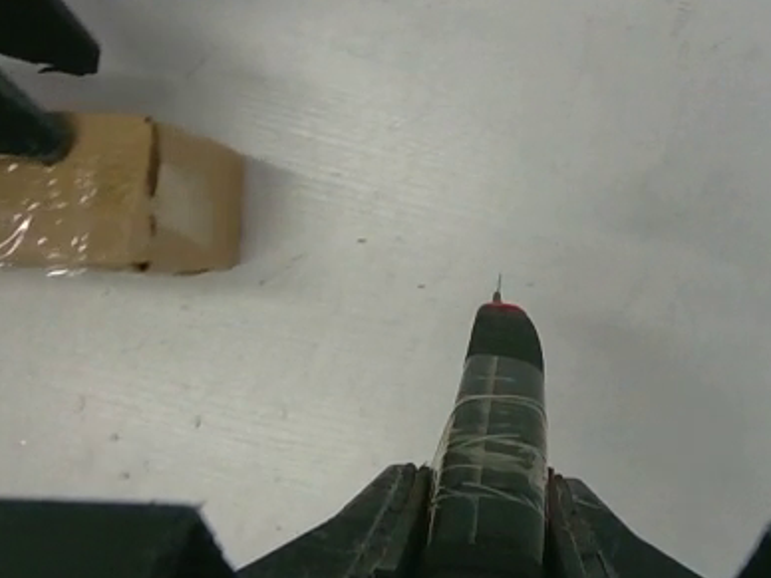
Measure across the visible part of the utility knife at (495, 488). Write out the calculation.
Real size ≈ 1.7 cm
Endpoints: (434, 488), (545, 488)
Apparent size = 545 − 434 = 111 px
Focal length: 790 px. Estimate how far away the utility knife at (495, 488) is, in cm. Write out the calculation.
Distance from the camera = focal length × real size / apparent size = 790 × 1.7 / 111 = 12.1 cm
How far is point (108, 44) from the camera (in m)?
0.339
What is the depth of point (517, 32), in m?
0.340
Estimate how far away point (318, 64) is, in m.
0.340
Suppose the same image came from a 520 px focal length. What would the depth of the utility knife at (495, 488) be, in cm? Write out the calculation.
Distance from the camera = focal length × real size / apparent size = 520 × 1.7 / 111 = 8.0 cm
